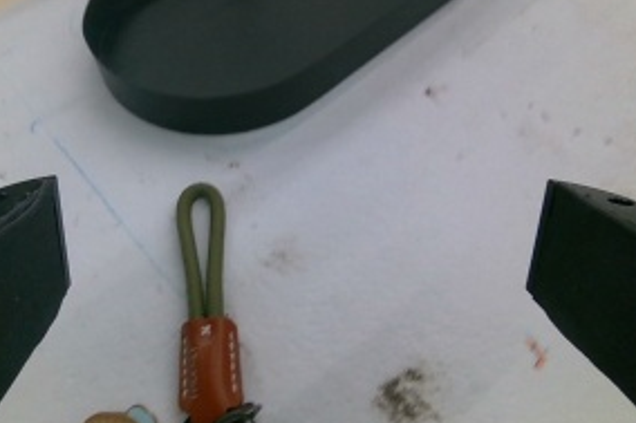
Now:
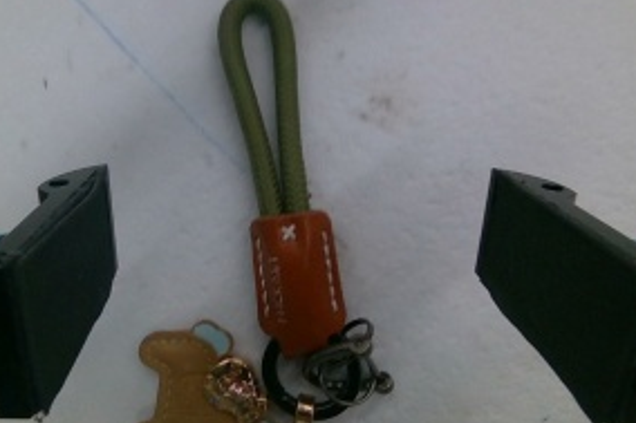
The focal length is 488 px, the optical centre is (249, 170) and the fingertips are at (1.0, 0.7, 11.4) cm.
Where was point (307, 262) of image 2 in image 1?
[216, 352]
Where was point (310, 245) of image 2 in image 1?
[220, 340]
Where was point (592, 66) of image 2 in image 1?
[413, 239]
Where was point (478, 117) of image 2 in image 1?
[342, 268]
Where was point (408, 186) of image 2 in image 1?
[295, 312]
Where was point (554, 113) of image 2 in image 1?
[391, 267]
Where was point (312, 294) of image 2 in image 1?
[217, 375]
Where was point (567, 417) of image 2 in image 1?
out of view
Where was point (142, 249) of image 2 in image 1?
[99, 350]
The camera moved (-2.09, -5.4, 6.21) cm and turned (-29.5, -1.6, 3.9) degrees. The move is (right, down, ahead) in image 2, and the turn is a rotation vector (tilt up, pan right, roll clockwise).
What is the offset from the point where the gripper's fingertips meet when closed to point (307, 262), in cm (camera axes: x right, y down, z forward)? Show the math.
Match in image 1: (216, 352)
Lens distortion: small
Without the rotation = (216, 352) rotated by (29.5, 1.6, -3.9) degrees = (235, 94)
Parallax in y = 94 - 262 = -168 px
Pixels from centre = 94 - 170 = -76 px
Depth = (focal length * move down - pixels from centre * move ahead) / parallax = (488 * (-5.4) - (-76) * 6.21) / (-168) = (-2635.2 - (-471.96)) / (-168) = -2163.24 / (-168) = 12.9 cm
Right of the camera = (x - centre x) * depth / focal length = (307 - 249) * 12.9 / 488 = 1.5 cm
Down from the camera = (y - centre y) * depth / focal length = (262 - 170) * 12.9 / 488 = 2.4 cm
From the fingertips = (right, down, depth) - fingertips = (1.5, 2.4, 12.9) - (1.0, 0.7, 11.4) = (0.5, 1.7, 1.5) cm
Between the fingers? no
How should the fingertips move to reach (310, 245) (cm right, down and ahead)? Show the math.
Match in image 1: (220, 340)
Lens distortion: small
Without the rotation = (220, 340) rotated by (29.5, 1.6, -3.9) degrees = (237, 83)
Parallax in y = 83 - 245 = -162 px
Pixels from centre = 83 - 170 = -87 px
Depth = (focal length * move down - pixels from centre * move ahead) / parallax = (488 * (-5.4) - (-87) * 6.21) / (-162) = (-2635.2 - (-540.27)) / (-162) = -2094.93 / (-162) = 12.9 cm
Right of the camera = (x - centre x) * depth / focal length = (310 - 249) * 12.9 / 488 = 1.6 cm
Down from the camera = (y - centre y) * depth / focal length = (245 - 170) * 12.9 / 488 = 2.0 cm
From the fingertips = (right, down, depth) - fingertips = (1.6, 2.0, 12.9) - (1.0, 0.7, 11.4) = (0.6, 1.3, 1.5) cm
Between the fingers? maybe
